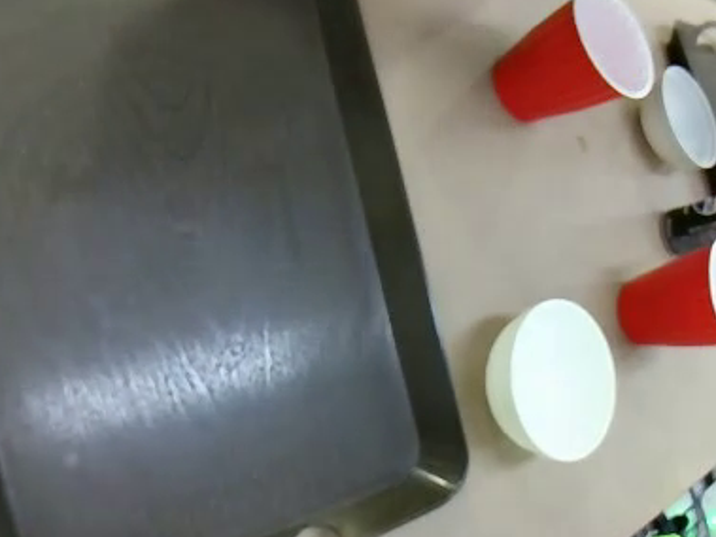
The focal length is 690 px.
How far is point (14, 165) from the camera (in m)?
0.299
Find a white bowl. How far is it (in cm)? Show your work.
Position in the image: (556, 379)
Edge pixels: (549, 299), (549, 458)
Apparent size = 458 - 299 = 159 px
True size ≈ 10.9 cm
Distance = focal length * true size / apparent size = 690 * 10.9 / 159 = 47.3 cm
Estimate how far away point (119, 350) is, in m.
0.324
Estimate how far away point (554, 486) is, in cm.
51.4
